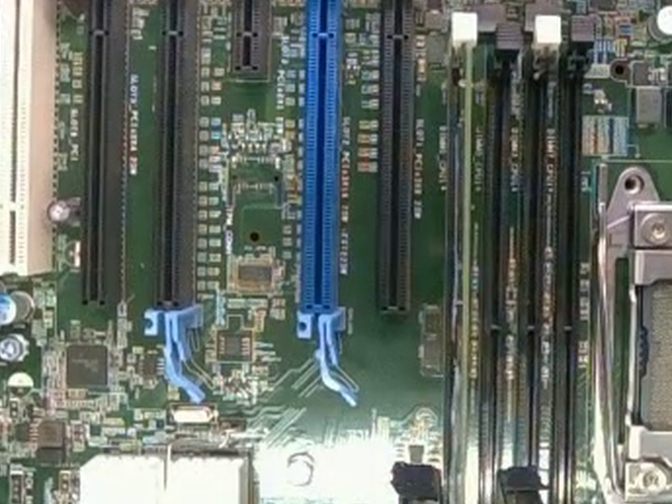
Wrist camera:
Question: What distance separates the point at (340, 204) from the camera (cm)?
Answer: About 21.9 cm.

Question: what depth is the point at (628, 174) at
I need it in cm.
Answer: The depth is 20.8 cm.

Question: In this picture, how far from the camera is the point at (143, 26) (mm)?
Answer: It's 224 mm away.

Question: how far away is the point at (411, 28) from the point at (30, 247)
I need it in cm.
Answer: It's about 11.9 cm.

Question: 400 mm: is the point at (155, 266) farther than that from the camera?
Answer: No.

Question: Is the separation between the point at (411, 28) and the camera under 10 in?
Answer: Yes.

